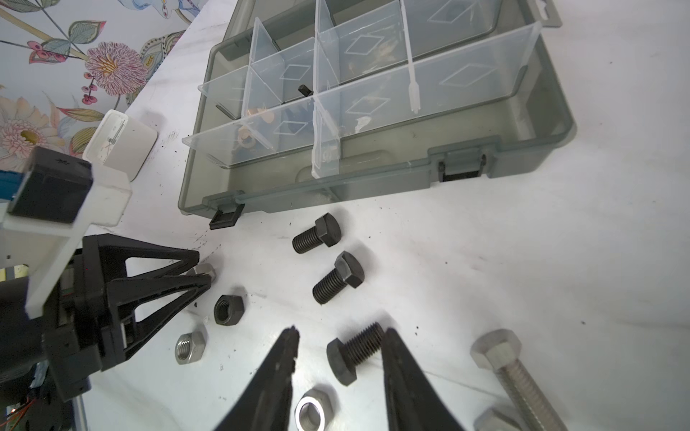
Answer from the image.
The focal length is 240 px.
[request] Which way across the photo must the small silver nut seen at column 190, row 346 be dragged so that it reaches the grey organizer box seen at column 475, row 124? Answer right or left.
[reply] Right.
[request] Up or down in the image: which way must the small silver nut seen at column 190, row 346 move to reach the grey organizer box seen at column 475, row 124?
[reply] Up.
[request] Of the silver bolt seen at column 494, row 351 and the black hex nut seen at column 228, row 310, which would the gripper's fingertips have to travel farther to reach?
[reply] The black hex nut.
[request] Moving the silver bolt so it sits at the small silver nut seen at column 190, row 346: farther from the camera, or closer to the camera?
[reply] Farther.
[request] Will the fingertips go beyond the grey organizer box seen at column 475, row 124 if the gripper is pushed forward 66 millimetres? Yes or no?
[reply] No.
